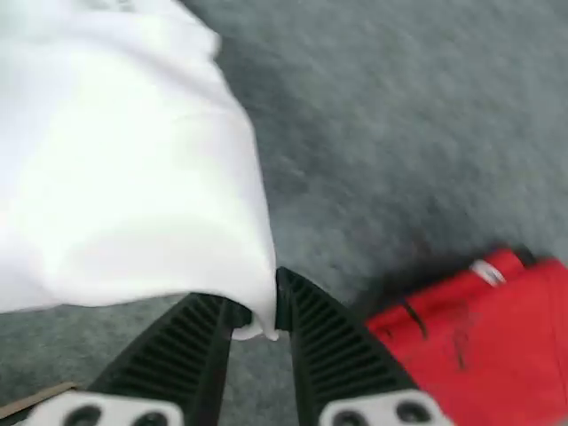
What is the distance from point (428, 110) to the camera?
12.02 inches

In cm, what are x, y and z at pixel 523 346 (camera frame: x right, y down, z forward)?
(16.9, 9.7, 29.4)

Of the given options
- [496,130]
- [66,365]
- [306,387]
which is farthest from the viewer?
[496,130]

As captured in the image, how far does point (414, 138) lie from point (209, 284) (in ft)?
0.75

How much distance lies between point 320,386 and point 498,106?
30.7 cm

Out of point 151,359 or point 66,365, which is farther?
point 66,365

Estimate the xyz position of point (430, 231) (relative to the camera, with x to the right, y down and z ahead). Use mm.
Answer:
(108, 14, 314)

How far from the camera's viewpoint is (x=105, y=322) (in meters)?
0.27

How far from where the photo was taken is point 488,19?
0.31 metres

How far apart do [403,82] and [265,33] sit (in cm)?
10.7

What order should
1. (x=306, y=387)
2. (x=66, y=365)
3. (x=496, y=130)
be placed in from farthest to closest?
(x=496, y=130) > (x=66, y=365) > (x=306, y=387)

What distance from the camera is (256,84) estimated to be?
0.899 ft

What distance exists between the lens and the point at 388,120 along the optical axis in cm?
29.9

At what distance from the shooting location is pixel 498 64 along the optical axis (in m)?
0.32

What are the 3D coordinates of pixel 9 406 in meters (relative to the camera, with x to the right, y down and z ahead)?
(-0.184, 0.125, 0.256)

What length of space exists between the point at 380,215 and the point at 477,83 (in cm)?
12.9

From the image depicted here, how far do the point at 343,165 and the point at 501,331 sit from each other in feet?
0.54

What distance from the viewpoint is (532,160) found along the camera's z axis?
33.1 centimetres

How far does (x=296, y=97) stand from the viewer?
281 millimetres

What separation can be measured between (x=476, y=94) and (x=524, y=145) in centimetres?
6.1

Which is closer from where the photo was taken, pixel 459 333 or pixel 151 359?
pixel 151 359

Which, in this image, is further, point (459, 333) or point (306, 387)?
point (459, 333)

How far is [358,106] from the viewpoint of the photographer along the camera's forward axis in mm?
293
